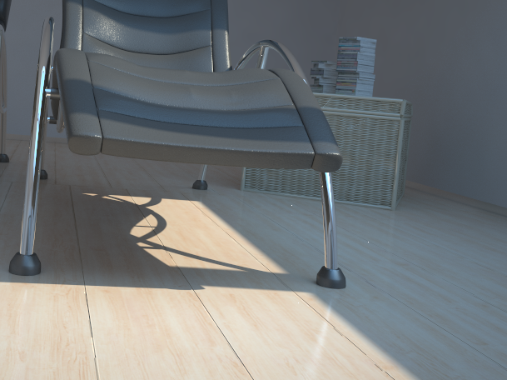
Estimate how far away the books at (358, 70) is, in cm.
368.2
